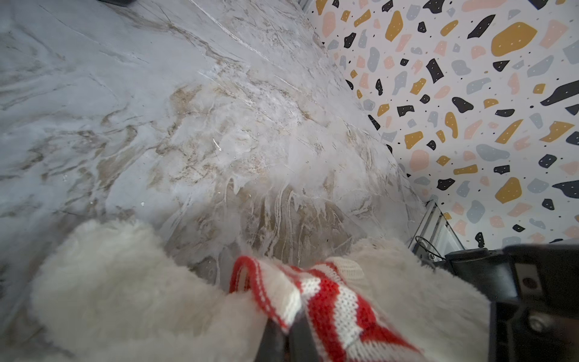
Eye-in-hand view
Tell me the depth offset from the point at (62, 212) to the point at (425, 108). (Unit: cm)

40.7 cm

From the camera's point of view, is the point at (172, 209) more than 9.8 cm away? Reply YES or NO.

YES

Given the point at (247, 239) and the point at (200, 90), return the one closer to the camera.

the point at (247, 239)

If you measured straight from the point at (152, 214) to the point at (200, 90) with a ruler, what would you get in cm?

17.8 cm

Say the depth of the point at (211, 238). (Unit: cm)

22.0 cm

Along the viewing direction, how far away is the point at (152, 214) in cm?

19.7 cm

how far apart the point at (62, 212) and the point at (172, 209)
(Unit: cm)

7.8 cm

